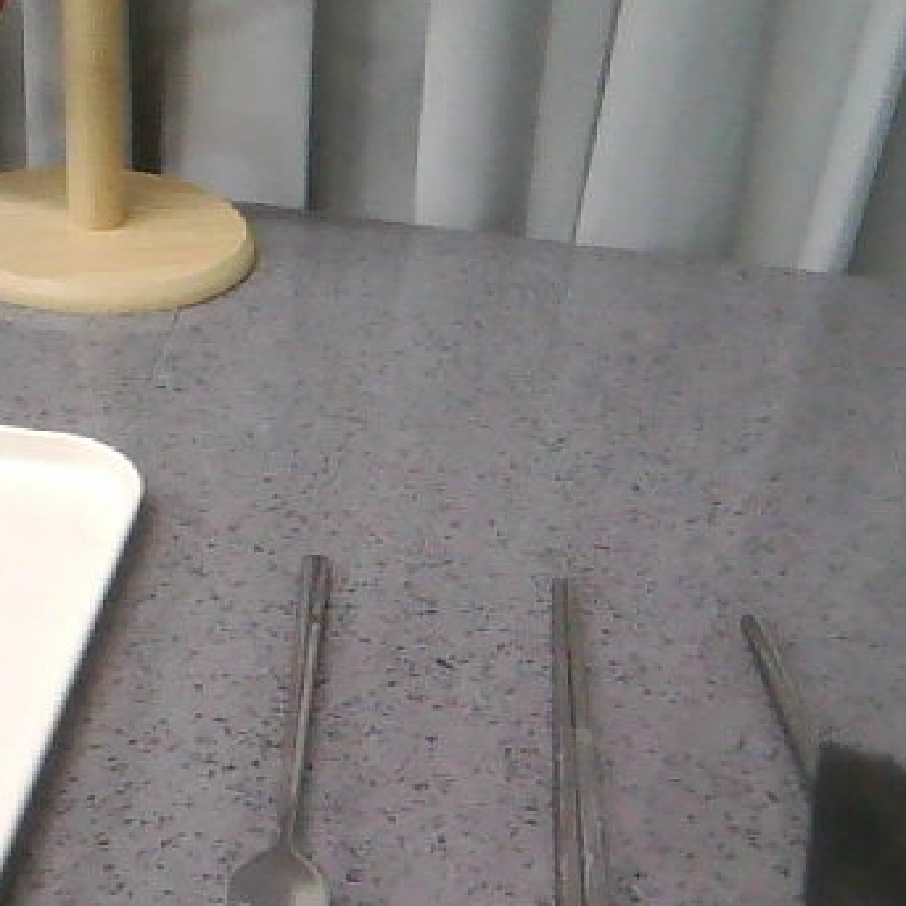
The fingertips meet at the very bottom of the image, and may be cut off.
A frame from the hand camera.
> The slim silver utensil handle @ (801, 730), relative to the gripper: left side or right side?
right
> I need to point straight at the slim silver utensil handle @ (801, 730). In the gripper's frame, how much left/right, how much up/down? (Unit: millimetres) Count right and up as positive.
(120, -119)
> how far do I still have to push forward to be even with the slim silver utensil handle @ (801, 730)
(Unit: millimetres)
241
